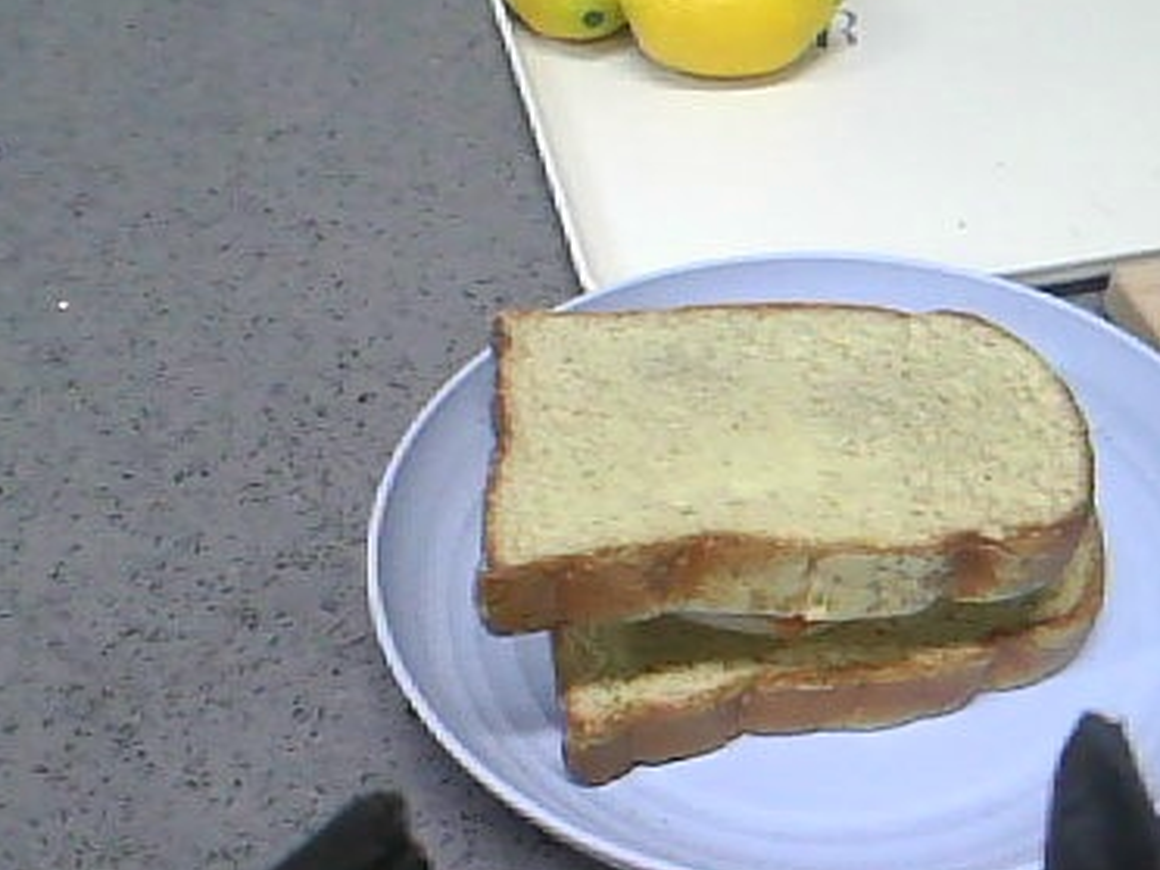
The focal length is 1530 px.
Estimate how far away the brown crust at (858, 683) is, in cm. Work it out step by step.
Actual size ~ 13.3 cm
Edges: (580, 781), (1101, 599)
Size in the image = sqrt((1101 - 580)**2 + (781 - 599)**2) = 552 px
Distance = focal length * actual size / size in the image = 1530 * 13.3 / 552 = 36.9 cm
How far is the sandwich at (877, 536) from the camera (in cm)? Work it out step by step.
Actual size ~ 13.9 cm
Edges: (486, 549), (1100, 529)
Size in the image = sqrt((1100 - 486)**2 + (549 - 529)**2) = 614 px
Distance = focal length * actual size / size in the image = 1530 * 13.9 / 614 = 34.6 cm
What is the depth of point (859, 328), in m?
0.40
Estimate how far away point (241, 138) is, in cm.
56.5
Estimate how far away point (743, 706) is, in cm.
35.4
